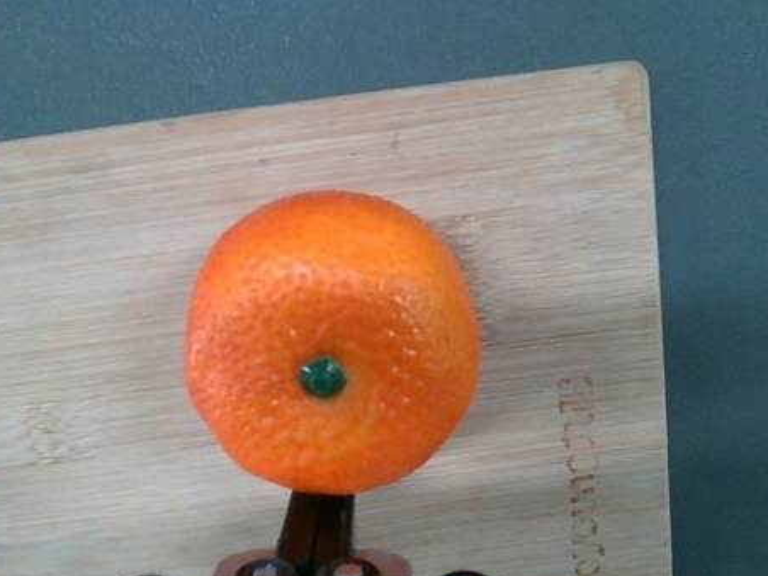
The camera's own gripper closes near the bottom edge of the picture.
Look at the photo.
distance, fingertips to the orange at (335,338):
68 millimetres
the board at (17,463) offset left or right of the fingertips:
Left by 92 millimetres
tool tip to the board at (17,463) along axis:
30 millimetres
